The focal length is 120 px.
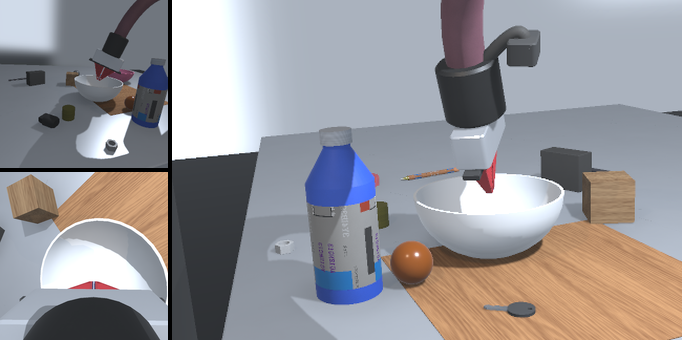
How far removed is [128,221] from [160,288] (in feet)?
0.361

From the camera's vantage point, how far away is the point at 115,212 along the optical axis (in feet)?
0.658

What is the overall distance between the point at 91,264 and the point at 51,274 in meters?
0.068

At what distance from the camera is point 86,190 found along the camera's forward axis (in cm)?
21.8

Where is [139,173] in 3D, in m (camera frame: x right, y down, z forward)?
(0.086, -0.128, 0.181)

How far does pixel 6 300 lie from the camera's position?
0.320 metres

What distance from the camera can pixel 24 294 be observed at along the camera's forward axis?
295 mm

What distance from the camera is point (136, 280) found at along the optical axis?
0.611 ft

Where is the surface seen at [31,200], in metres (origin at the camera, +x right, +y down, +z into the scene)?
(-0.081, -0.086, 0.200)

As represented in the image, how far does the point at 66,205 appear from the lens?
0.773 ft

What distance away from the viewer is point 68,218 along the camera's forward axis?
236 mm

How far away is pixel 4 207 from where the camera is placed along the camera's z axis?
11.81 inches

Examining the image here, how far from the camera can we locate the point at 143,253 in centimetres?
15.9

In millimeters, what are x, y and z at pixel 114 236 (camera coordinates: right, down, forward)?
(45, -29, 179)
